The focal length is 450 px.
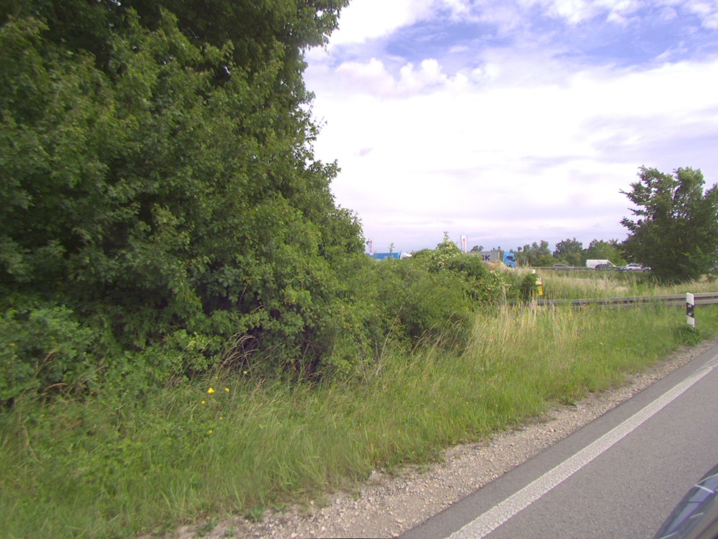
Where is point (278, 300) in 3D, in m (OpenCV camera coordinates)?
(-1.03, 0.38, 5.66)

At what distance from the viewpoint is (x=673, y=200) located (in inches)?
1028

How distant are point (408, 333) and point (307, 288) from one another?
2457mm

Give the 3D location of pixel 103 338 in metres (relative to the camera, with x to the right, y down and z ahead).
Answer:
(-3.18, 0.82, 5.47)

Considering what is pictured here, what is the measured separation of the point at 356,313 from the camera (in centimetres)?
586

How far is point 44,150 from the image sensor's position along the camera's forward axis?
3.55 m

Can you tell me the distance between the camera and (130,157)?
454 cm

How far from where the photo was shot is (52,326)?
145 inches

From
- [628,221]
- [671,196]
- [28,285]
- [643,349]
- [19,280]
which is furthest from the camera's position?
[628,221]

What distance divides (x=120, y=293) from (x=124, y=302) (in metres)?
0.38

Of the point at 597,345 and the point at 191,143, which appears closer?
the point at 191,143

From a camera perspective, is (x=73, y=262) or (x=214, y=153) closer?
(x=73, y=262)

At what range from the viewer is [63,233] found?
500cm

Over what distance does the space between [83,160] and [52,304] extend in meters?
1.62

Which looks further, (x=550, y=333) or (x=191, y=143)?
(x=550, y=333)

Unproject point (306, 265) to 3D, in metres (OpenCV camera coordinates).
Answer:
(-0.73, -0.05, 6.08)

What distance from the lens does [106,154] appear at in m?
4.16

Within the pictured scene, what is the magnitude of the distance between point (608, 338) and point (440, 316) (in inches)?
144

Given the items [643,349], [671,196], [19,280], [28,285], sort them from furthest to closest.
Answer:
1. [671,196]
2. [643,349]
3. [28,285]
4. [19,280]

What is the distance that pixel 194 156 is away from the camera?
14.5 ft

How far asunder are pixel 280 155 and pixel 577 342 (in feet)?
21.4

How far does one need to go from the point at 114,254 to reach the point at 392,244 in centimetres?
447

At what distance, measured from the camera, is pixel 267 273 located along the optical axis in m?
5.49
